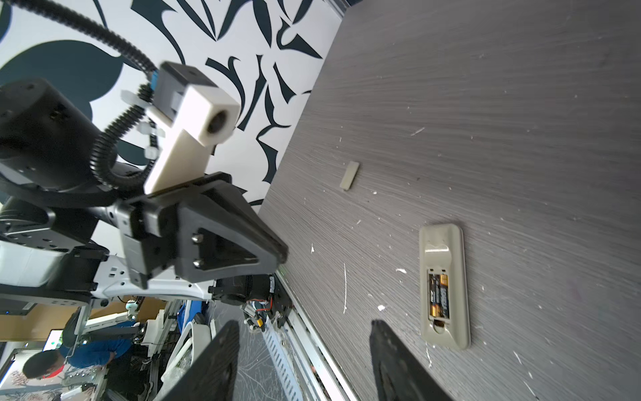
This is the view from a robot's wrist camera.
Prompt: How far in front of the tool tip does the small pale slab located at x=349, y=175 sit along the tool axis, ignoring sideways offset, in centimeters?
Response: Estimated 38.0 centimeters.

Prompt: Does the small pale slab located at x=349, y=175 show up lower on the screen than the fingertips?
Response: No.

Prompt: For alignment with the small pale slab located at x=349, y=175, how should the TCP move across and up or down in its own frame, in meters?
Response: Go 0.094 meters to the right and 0.076 meters down.

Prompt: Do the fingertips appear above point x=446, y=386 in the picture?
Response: Yes.

